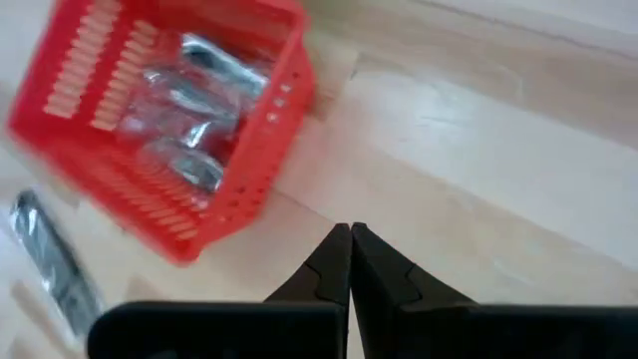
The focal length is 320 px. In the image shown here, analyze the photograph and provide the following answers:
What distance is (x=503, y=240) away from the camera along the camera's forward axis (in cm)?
14.3

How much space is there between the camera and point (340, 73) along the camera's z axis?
0.598 ft

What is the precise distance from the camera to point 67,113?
0.713 feet

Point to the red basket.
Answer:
[254, 150]

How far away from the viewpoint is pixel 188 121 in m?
0.20

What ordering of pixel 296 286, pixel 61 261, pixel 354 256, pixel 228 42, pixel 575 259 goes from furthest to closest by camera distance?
pixel 61 261
pixel 228 42
pixel 575 259
pixel 354 256
pixel 296 286

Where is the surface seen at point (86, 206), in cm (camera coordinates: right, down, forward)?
(-18.0, 2.0, 24.6)

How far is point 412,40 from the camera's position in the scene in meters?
0.17

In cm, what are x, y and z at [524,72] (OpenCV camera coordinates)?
(9.5, -5.0, 14.8)

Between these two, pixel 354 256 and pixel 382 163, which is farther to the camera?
pixel 382 163

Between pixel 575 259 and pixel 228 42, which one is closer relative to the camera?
pixel 575 259

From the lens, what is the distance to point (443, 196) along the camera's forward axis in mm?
154

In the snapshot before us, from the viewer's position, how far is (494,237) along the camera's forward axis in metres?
0.14

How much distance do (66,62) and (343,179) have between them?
19.7 centimetres

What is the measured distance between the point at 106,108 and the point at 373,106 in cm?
19.0

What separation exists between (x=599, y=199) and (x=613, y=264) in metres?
0.03

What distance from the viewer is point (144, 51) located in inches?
9.15

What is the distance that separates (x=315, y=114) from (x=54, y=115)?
17.6cm
